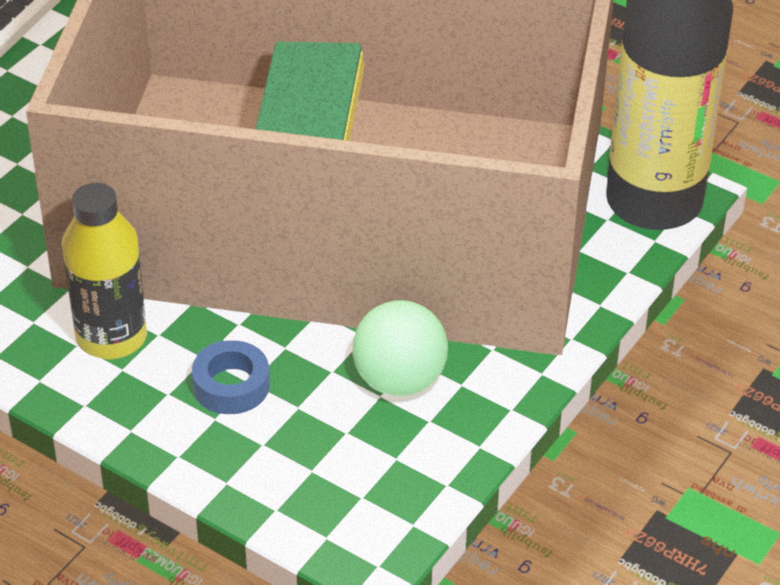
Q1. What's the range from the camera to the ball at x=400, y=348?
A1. 144 cm

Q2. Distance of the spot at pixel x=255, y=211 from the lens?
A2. 147 cm

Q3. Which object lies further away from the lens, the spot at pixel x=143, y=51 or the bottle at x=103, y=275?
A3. the spot at pixel x=143, y=51

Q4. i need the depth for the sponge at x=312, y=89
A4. 158 cm

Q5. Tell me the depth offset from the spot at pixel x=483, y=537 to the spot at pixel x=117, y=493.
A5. -85 cm

